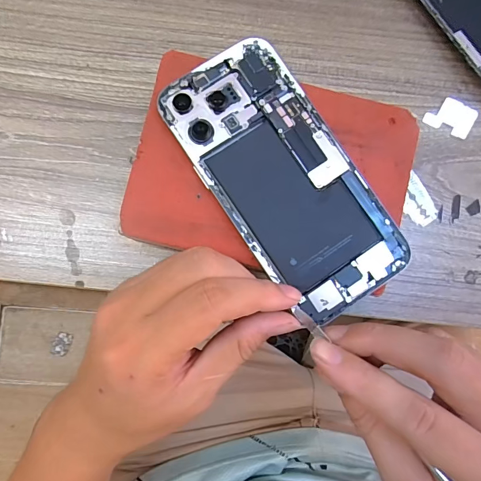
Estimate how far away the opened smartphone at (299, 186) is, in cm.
21.3
